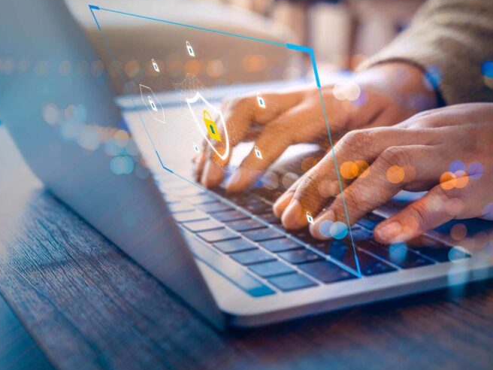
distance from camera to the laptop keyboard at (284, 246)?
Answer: It's roughly 40.5 cm from the lens.
